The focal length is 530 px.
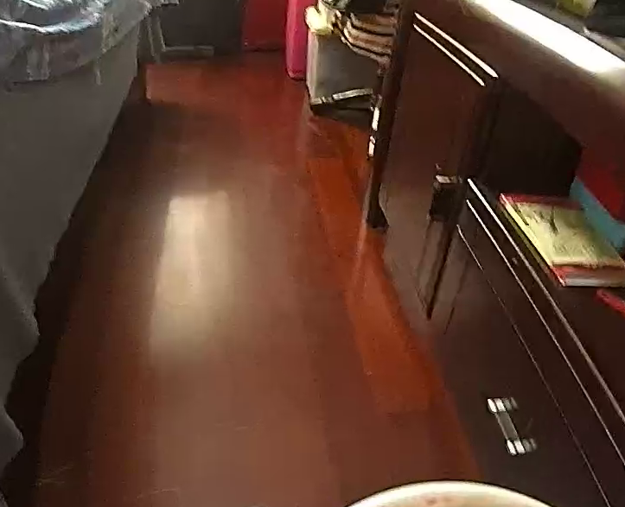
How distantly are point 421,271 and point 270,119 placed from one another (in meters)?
1.061

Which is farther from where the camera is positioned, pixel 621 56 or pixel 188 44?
pixel 188 44

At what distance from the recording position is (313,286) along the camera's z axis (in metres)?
1.106

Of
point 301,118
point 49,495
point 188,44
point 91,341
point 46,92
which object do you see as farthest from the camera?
point 188,44

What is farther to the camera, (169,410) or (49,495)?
(169,410)

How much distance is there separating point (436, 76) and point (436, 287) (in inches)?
14.07

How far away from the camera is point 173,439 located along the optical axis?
2.586 ft

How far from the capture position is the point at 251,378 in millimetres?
897

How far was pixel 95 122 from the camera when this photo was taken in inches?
44.86

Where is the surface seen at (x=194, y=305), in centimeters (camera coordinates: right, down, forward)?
(-23.6, 9.4, 104.2)

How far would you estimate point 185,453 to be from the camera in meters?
0.768

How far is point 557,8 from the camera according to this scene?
594 mm

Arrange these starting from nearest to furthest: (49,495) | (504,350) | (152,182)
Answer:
(504,350) < (49,495) < (152,182)

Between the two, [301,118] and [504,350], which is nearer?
[504,350]

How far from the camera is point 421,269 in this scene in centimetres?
93.1

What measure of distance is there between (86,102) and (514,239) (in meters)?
0.921

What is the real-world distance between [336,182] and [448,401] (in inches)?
30.24

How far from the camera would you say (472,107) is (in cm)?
70.8

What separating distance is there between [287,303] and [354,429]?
1.065 feet

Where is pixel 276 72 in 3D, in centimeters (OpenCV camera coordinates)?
(-19.1, -78.4, 222.8)

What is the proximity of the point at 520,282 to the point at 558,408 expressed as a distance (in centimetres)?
15.6

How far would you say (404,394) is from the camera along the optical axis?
879mm

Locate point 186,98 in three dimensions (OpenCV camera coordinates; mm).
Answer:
(-498, -592, 1932)
